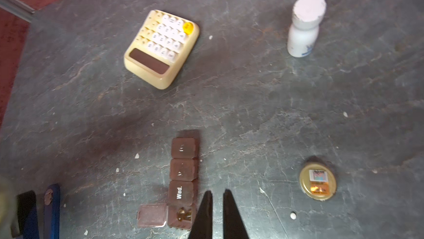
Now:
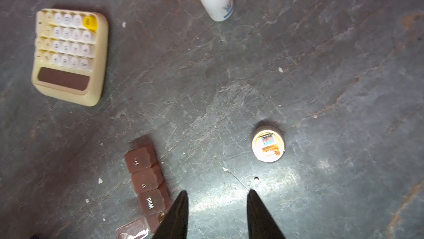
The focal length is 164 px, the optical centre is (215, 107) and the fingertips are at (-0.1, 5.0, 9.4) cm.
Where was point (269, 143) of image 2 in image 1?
[320, 179]
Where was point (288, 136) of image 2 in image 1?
[340, 181]
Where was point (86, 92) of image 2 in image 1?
[162, 77]
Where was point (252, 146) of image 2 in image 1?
[300, 176]
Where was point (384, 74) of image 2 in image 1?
out of view
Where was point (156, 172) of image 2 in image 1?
[195, 166]
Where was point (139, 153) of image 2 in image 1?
[187, 142]
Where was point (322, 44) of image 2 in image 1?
[394, 104]
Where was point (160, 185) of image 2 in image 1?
[194, 180]
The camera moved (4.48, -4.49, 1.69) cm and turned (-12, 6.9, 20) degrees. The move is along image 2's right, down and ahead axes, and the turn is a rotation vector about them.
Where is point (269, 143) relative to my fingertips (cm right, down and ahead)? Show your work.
Match in image 1: (320, 179)
Lens distortion: small
Without the rotation = (320, 179) rotated by (12, -6.9, -20) degrees = (301, 106)
Disparity in y = 106 - 143 = -37 px
Pixels from centre = 106 - 107 = -1 px
Depth = (focal length * move down - pixels from centre * move ahead) / disparity = (164 * (-4.49) - (-1) * 1.69) / (-37) = (-736.36 - (-1.69)) / (-37) = -734.67 / (-37) = 19.9 cm
Right of the camera ~ 6.5 cm
Down from the camera ~ 4.0 cm
Offset = (right, down, depth) - fingertips = (6.5, 4.0, 19.9) - (-0.1, 5.0, 9.4) = (6.6, -1.0, 10.5) cm
Between the fingers? no
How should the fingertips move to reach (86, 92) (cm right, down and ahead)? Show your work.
Match in image 1: (162, 77)
Lens distortion: small
Without the rotation = (162, 77) rotated by (12, -6.9, -20) degrees = (122, 64)
Disparity in x = 122 - 86 = 36 px
Pixels from centre = 122 - 215 = -93 px
Depth = (focal length * move right - pixels from centre * move ahead) / disparity = (164 * 4.48 - (-93) * 1.69) / 36 = (734.72 - (-157.17)) / 36 = 891.89 / 36 = 24.8 cm
Right of the camera ~ -19.6 cm
Down from the camera ~ -2.0 cm
Offset = (right, down, depth) - fingertips = (-19.6, -2.0, 24.8) - (-0.1, 5.0, 9.4) = (-19.5, -7.0, 15.4) cm
Between the fingers? no
